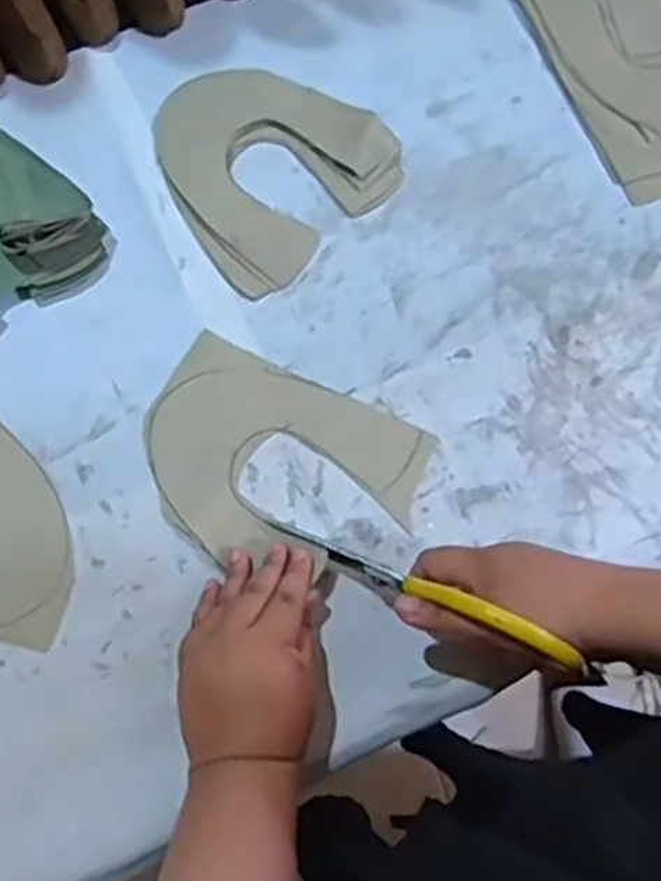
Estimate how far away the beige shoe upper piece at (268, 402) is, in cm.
62.1
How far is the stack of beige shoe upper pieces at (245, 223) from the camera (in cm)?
68.3
